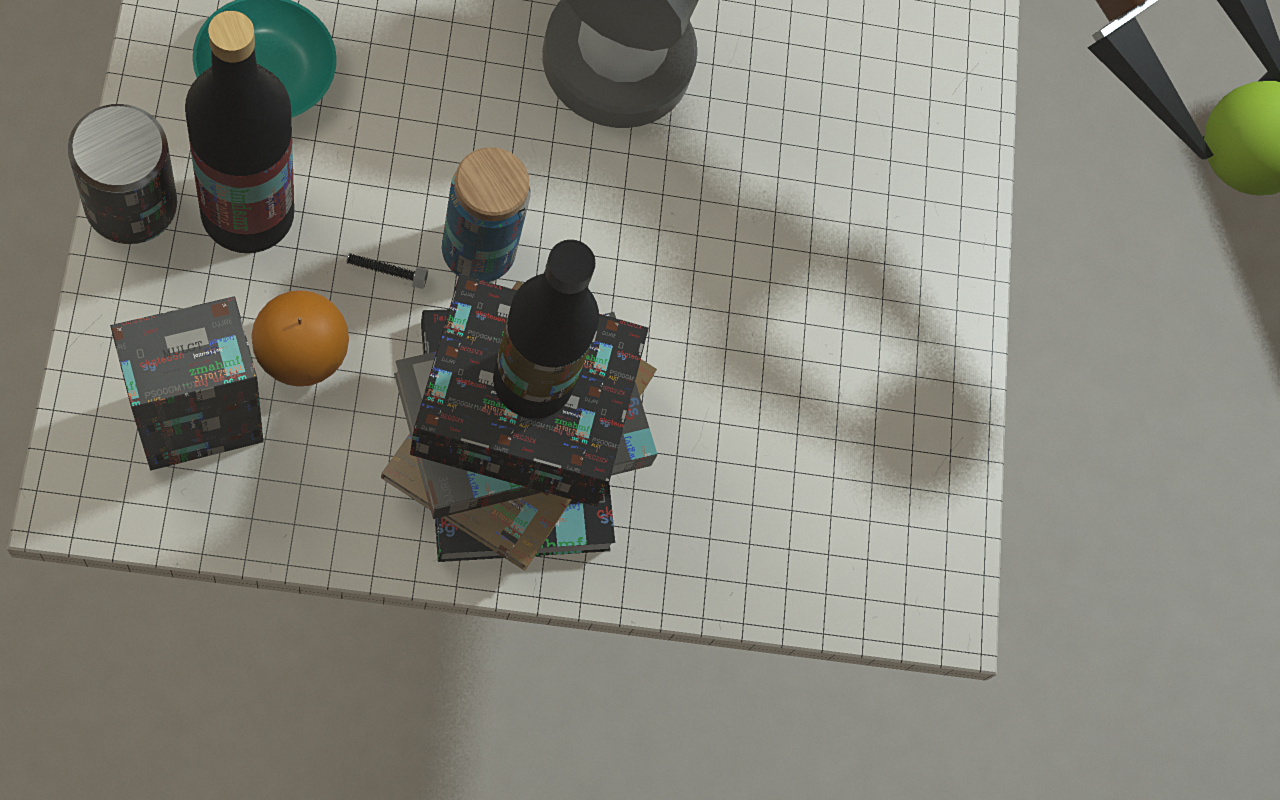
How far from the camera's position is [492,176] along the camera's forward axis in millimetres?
1463

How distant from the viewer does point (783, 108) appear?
1.681 metres

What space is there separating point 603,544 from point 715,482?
11.3 centimetres

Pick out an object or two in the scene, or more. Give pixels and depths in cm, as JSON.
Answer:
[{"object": "bolt", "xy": [391, 270], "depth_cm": 156.5}, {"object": "jar", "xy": [485, 214], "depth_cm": 145.5}]

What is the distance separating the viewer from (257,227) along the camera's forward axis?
1.517 metres

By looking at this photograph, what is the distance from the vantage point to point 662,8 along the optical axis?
1.463 m

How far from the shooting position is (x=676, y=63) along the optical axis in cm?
163.9

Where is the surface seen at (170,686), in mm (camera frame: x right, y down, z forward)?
(-563, 343, 2298)

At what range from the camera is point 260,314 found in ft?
4.901

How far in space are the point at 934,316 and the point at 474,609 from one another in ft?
1.540

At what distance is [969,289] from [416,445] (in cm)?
52.2

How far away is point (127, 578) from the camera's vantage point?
233.0cm

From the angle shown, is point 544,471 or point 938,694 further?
point 938,694

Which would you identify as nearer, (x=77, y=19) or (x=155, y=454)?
(x=155, y=454)

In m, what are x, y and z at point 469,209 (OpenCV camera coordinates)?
(-0.130, -0.145, 1.458)

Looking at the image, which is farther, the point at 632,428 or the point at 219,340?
the point at 632,428

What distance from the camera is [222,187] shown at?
4.740 ft

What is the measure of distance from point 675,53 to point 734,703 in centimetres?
101.9
